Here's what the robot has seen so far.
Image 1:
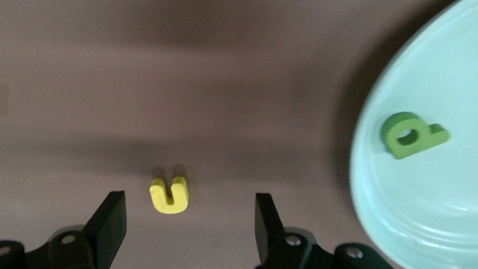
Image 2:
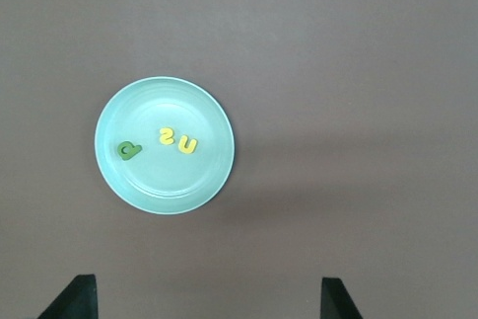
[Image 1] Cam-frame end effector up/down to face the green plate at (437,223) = down
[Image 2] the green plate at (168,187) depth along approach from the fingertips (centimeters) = 40.3
